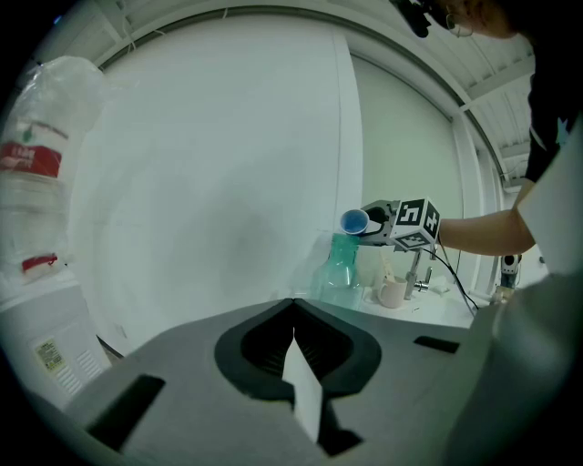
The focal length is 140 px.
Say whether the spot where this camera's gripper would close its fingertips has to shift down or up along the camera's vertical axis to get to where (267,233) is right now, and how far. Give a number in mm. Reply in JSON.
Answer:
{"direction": "up", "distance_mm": 49}

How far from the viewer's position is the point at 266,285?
0.409 metres

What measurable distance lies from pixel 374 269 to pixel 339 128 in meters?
0.588

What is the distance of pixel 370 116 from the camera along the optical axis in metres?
0.581

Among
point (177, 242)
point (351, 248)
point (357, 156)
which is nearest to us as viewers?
point (351, 248)

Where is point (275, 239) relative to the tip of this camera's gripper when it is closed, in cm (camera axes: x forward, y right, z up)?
(29.6, -5.7, 3.0)

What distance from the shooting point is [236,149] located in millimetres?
377

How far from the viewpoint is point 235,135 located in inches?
14.68

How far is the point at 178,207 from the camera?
362 millimetres

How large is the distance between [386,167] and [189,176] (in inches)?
34.49

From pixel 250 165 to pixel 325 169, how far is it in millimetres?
235

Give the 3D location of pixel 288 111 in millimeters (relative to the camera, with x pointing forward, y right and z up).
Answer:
(389, -13, 422)

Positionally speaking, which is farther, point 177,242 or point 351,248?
point 177,242

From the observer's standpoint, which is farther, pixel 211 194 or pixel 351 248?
pixel 211 194

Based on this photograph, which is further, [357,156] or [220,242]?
[357,156]

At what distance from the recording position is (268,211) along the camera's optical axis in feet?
1.309

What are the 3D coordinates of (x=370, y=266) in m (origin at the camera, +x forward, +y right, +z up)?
(0.553, 0.346, -0.152)

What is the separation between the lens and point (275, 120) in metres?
0.386

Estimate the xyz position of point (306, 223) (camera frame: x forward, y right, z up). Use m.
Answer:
(0.414, 0.044, 0.026)

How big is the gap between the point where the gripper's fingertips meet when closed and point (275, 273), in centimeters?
31.6

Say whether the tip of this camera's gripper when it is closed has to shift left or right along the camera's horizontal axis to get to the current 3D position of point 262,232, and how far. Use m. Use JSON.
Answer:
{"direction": "left", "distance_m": 0.095}

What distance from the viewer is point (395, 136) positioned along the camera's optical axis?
60.7 centimetres

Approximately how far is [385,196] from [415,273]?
0.391 meters

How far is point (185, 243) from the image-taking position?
1.218ft

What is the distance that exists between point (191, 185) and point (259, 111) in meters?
0.337

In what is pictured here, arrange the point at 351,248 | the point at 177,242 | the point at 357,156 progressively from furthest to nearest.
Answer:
the point at 357,156, the point at 177,242, the point at 351,248

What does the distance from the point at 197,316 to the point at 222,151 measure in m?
0.567
